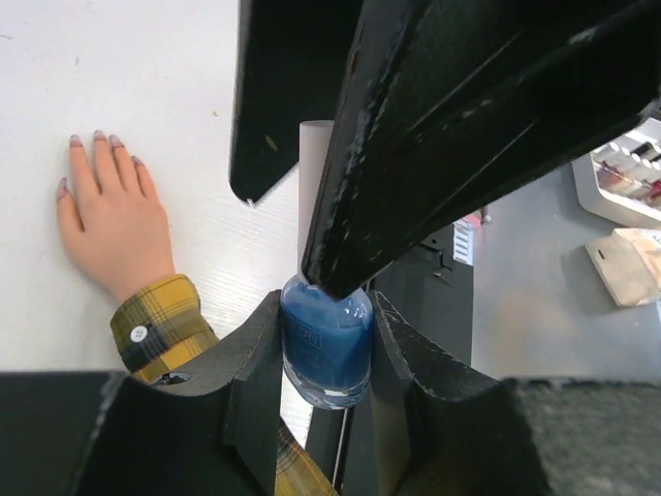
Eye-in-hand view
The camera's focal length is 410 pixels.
Is the distance from the camera to the surface at (89, 432) smaller than the distance from the camera to the surface at (548, 262)? Write 1 for yes and 0 for no.
1
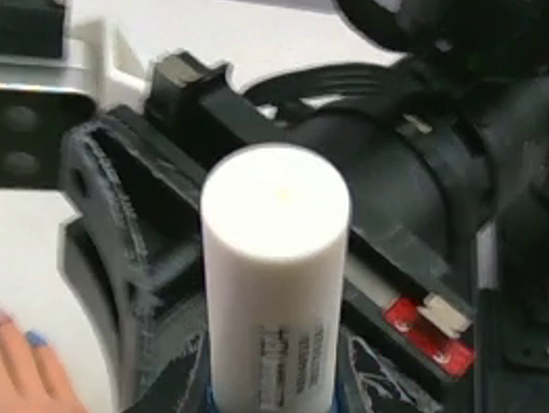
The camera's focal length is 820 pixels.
Is the distance from the camera to the surface at (305, 23) smaller than the distance from the camera to the surface at (460, 128)? Write 1 for yes and 0 for no.
0
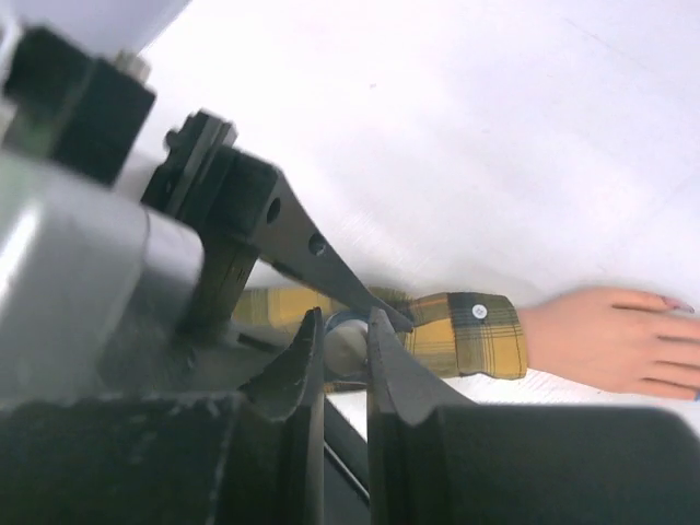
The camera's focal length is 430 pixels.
Is the distance from the camera to the surface at (205, 381) smaller than the distance from the camera to the surface at (674, 79)? Write 1 for yes and 0 for no.
1
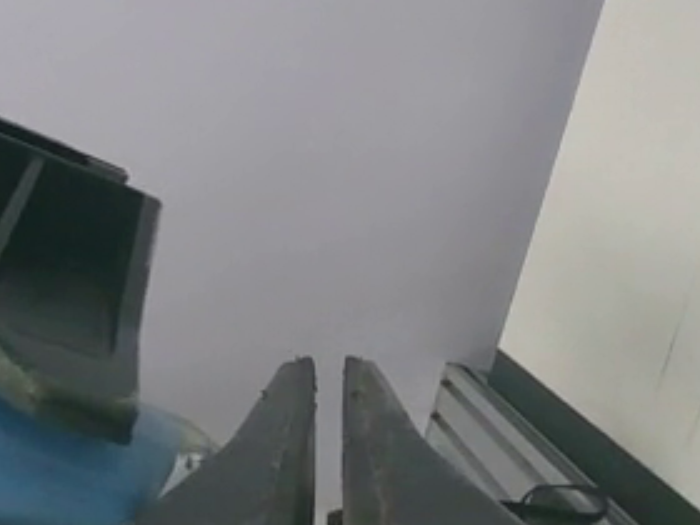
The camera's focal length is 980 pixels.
Is the distance from the camera to the surface at (148, 246) smaller than the distance from the camera to the surface at (483, 288)? Write 1 for yes and 0 for no.
1
